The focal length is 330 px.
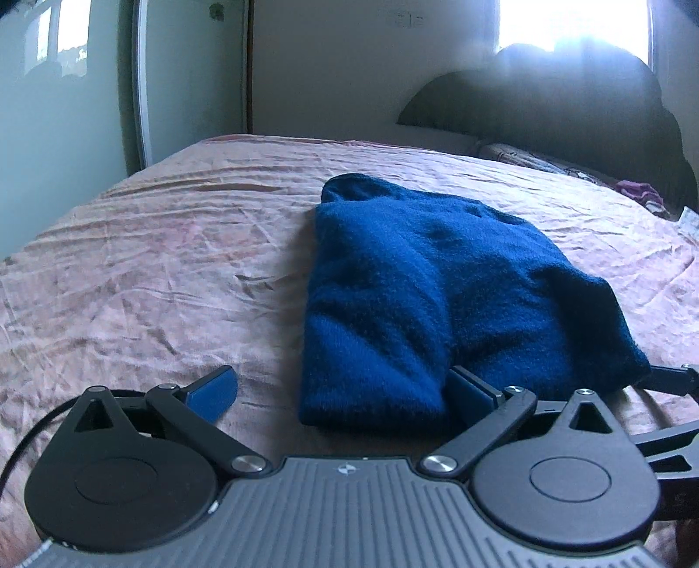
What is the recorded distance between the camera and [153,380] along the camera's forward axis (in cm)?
14.6

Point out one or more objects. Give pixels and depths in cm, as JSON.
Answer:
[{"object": "pink bed sheet", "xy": [152, 261], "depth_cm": 23.6}]

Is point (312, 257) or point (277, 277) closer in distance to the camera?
point (277, 277)

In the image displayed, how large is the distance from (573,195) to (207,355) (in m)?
0.711

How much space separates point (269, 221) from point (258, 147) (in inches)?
15.74

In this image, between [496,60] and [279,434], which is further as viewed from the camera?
[496,60]

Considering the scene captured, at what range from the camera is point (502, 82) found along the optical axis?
114.1 cm

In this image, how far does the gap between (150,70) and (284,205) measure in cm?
85.7

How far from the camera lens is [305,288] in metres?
0.222

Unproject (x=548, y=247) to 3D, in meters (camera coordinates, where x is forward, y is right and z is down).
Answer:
(0.246, 0.179, -0.040)

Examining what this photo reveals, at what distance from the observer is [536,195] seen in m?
0.496

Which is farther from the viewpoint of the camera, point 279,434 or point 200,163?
point 200,163

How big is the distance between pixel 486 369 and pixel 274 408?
104mm

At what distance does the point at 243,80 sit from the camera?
1282 mm

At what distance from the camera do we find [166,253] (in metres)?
0.249

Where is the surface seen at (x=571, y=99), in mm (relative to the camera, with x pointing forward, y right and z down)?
(1082, 1091, -936)

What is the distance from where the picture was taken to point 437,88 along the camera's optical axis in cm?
123.0

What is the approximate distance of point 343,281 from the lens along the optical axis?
17.8 centimetres
